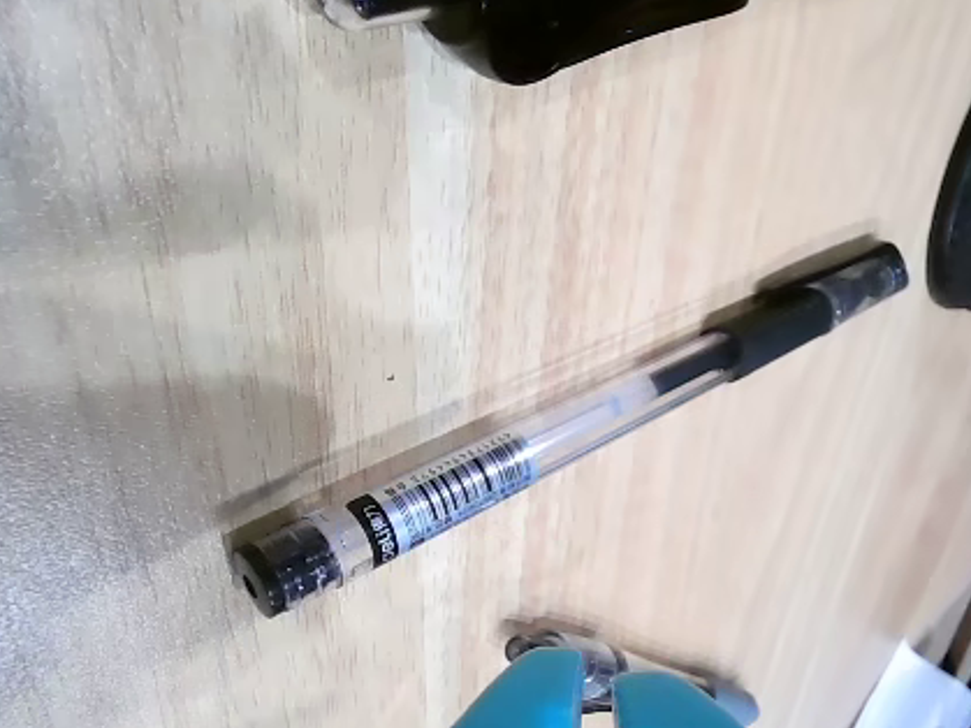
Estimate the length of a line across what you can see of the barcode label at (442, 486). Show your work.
True span ≈ 1.2 cm
Endpoints: (431, 464), (459, 520)
Span in pixels = √((459 − 431)² + (520 − 464)²) = 63 px
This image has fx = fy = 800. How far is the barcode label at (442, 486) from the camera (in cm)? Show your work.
Distance from the camera = focal length × true span ÷ span in pixels = 800 × 1.2 ÷ 63 = 15.2 cm
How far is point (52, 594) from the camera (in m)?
0.123
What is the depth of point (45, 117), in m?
0.097
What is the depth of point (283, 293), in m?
0.127
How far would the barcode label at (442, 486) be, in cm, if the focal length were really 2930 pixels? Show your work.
Distance from the camera = focal length × true span ÷ span in pixels = 2930 × 1.2 ÷ 63 = 55.8 cm
